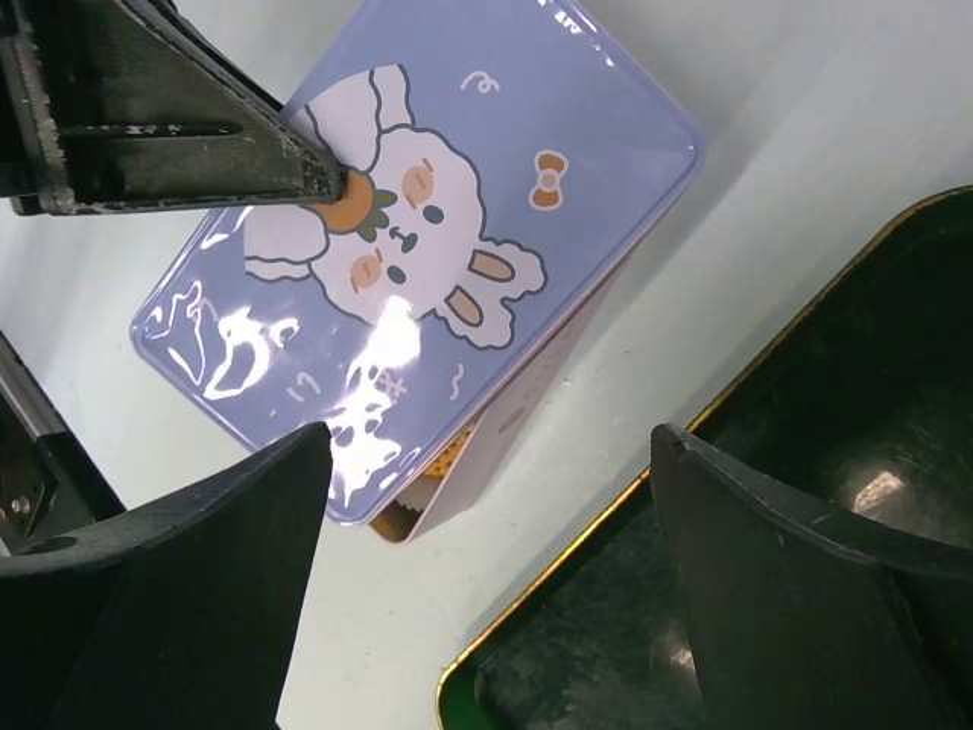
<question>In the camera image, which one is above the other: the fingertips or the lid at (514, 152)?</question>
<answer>the lid at (514, 152)</answer>
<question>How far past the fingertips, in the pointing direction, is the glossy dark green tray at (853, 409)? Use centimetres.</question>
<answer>4.1cm</answer>
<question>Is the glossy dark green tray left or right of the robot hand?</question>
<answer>right</answer>
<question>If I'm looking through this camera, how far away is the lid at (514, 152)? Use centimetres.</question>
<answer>18.5cm</answer>
